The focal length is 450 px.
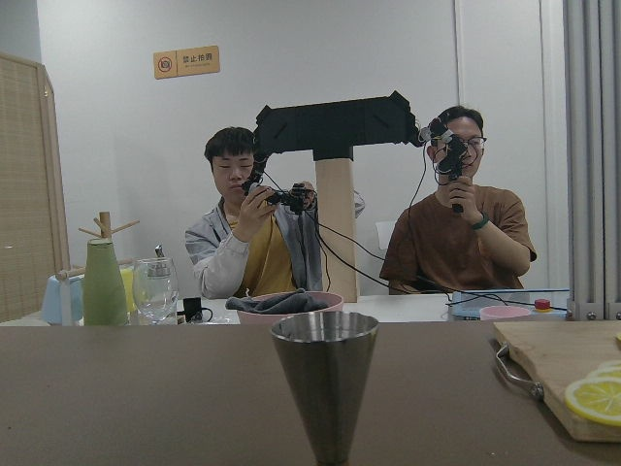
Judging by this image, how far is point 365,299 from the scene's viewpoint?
1.26 m

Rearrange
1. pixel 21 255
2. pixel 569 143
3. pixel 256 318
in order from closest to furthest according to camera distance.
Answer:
1. pixel 569 143
2. pixel 256 318
3. pixel 21 255

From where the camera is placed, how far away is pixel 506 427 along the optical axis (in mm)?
323

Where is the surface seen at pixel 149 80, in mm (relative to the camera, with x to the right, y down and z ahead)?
(-932, -899, 2608)

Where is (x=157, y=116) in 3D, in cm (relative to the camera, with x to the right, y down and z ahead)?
(-88.8, -68.7, 261.5)

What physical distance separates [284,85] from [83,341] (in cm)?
211.4

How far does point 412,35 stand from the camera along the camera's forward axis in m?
2.37

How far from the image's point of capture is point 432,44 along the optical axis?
235.7cm

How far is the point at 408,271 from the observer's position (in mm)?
1635

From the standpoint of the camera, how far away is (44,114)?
187.6 cm

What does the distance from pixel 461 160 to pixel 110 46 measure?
2.31 m

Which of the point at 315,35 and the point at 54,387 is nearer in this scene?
the point at 54,387

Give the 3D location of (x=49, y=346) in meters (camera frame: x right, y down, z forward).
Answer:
(-0.352, 0.149, 0.605)

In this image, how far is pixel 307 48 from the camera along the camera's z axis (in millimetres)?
2456

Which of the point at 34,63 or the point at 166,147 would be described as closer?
the point at 34,63

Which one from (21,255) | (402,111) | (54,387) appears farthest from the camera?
(21,255)

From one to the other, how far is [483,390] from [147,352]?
0.38 m

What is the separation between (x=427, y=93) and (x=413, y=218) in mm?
1034

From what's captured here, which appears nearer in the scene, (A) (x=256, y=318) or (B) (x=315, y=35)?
(A) (x=256, y=318)

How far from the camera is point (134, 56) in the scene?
2616 mm

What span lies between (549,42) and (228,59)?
5.524 ft

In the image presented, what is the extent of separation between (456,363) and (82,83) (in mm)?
2880

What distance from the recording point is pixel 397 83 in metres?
2.40
